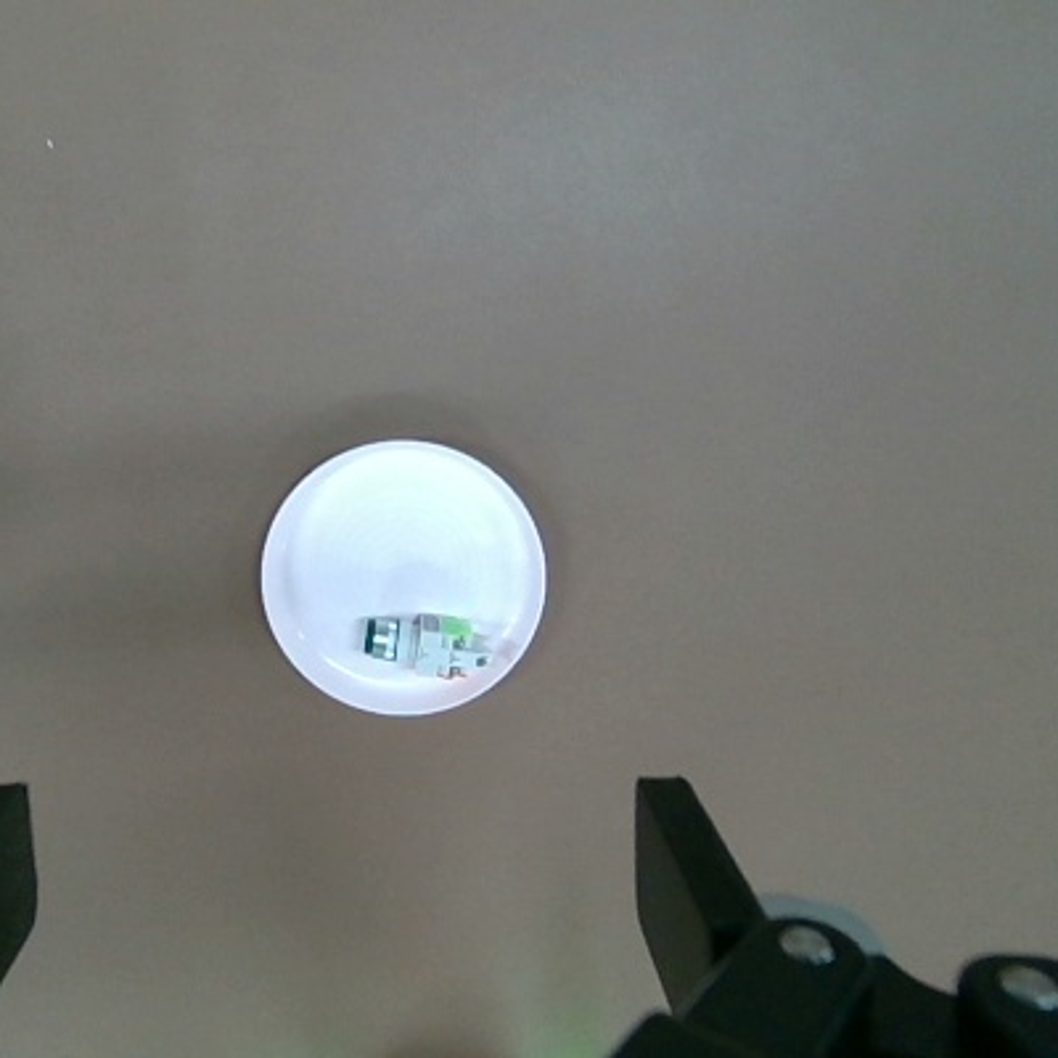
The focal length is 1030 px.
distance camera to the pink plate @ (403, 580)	0.67 metres
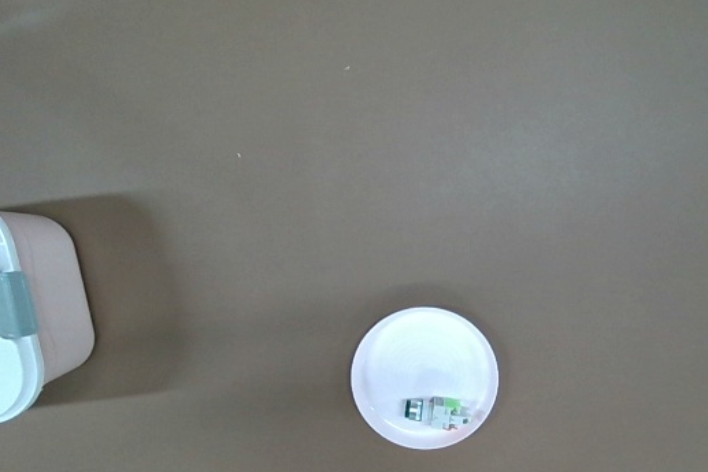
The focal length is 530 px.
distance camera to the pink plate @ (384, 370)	0.67 metres
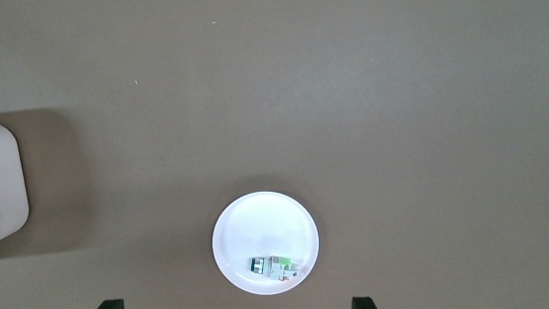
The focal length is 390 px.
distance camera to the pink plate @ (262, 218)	0.67 metres
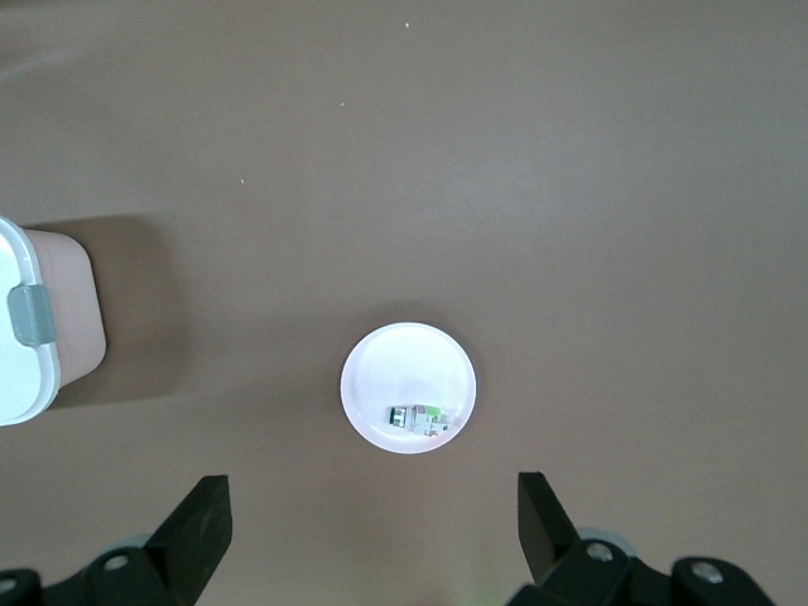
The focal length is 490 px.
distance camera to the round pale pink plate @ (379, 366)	0.67 metres
